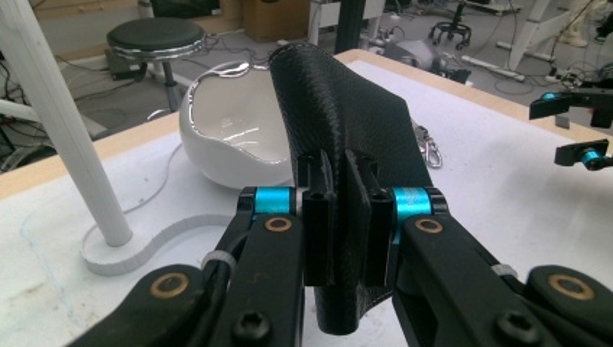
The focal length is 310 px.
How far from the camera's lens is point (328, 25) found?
2.235 metres

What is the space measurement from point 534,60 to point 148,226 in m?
3.332

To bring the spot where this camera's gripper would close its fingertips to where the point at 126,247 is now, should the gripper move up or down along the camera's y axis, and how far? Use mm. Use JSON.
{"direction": "down", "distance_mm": 55}

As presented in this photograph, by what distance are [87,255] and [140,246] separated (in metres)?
0.040

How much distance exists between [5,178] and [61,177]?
2.71 inches

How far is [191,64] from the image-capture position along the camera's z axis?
2.123m

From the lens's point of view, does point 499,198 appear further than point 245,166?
Yes

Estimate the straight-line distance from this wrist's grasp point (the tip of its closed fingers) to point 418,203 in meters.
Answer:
0.038

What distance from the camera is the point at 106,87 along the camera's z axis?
5.932 ft

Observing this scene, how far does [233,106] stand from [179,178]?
0.314 feet

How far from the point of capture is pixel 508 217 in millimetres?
339

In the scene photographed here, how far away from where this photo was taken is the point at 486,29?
328.0cm

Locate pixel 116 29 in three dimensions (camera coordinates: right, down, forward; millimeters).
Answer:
(-653, -494, 1068)

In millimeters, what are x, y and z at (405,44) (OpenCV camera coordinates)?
(622, -816, 1969)

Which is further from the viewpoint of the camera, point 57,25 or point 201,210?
point 57,25

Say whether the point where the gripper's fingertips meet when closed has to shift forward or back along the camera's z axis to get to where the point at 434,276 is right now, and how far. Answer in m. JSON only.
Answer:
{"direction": "back", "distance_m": 0.057}

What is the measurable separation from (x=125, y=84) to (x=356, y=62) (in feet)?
5.589

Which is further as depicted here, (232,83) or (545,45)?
(545,45)

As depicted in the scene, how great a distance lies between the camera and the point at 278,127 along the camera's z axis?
331 mm

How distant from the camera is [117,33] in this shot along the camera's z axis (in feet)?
3.398

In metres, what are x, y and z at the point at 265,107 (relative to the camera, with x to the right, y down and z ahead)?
(-0.043, -0.069, 0.328)

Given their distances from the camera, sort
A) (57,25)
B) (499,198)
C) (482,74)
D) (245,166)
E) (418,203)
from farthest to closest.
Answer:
(482,74) → (57,25) → (499,198) → (245,166) → (418,203)

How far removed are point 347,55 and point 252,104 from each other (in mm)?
475

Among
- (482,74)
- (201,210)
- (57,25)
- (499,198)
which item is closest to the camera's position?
(201,210)

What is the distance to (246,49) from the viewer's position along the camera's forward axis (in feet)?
7.895

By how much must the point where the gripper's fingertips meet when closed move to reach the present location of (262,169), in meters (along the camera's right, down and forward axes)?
(-0.048, -0.011, 0.158)

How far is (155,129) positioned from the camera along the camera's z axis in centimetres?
44.3
